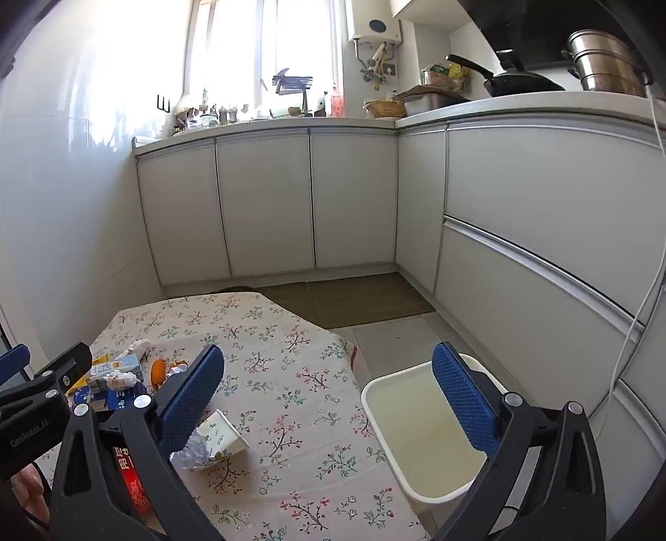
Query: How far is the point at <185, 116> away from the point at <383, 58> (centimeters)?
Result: 133.3 cm
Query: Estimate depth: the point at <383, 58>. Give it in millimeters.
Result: 1194 mm
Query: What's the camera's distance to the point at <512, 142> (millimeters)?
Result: 430 mm
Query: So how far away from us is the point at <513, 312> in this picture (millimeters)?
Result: 520 mm
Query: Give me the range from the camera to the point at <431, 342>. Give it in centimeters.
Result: 82.4 cm
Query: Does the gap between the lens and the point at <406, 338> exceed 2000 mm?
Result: no
